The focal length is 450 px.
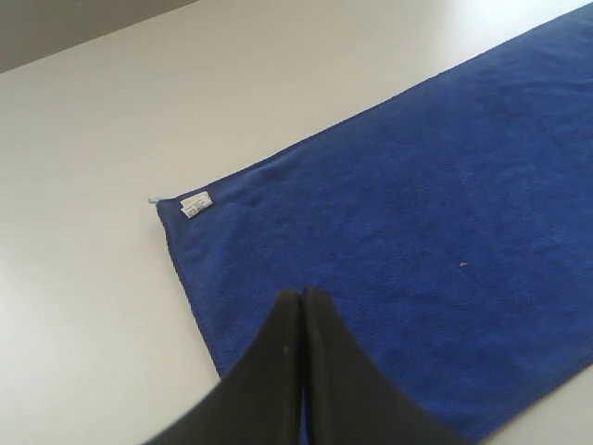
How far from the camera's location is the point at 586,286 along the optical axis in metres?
0.329

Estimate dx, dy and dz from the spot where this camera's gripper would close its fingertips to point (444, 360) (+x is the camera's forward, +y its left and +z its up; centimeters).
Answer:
(19.2, -9.9, -7.5)

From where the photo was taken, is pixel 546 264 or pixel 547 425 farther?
pixel 546 264

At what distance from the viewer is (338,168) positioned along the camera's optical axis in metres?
0.429

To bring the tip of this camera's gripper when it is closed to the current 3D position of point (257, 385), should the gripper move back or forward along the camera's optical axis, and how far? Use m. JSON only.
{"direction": "back", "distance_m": 0.045}

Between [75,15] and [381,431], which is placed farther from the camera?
[75,15]

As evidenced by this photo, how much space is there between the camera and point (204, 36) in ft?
1.981

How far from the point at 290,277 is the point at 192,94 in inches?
10.82

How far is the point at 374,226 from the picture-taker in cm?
38.2

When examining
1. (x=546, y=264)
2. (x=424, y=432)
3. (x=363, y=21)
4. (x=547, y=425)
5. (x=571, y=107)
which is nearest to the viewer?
(x=424, y=432)

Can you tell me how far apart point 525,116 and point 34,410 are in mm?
478

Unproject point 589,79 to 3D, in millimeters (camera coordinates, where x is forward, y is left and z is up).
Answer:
(457, -292, 122)

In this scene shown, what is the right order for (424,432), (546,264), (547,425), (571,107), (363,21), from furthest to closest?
(363,21)
(571,107)
(546,264)
(547,425)
(424,432)

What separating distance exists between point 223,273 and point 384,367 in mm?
145

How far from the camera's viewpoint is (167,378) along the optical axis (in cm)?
33.1

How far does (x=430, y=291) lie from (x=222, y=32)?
0.437 m

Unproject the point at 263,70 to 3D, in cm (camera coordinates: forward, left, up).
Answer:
(54.2, 3.7, 15.5)

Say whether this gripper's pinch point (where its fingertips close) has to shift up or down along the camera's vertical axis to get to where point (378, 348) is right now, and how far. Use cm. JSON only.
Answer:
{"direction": "down", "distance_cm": 7.0}

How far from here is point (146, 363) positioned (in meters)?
0.339

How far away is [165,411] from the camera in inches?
12.49

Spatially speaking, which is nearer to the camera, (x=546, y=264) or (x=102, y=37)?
(x=546, y=264)

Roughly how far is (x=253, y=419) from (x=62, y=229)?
1.376ft

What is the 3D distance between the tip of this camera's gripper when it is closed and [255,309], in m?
0.240

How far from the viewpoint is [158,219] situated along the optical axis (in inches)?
16.62

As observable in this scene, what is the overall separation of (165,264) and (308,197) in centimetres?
13.7

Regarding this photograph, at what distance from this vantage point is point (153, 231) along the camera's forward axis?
0.415 metres

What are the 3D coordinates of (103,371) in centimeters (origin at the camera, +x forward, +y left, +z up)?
(33.9, 14.1, -12.4)
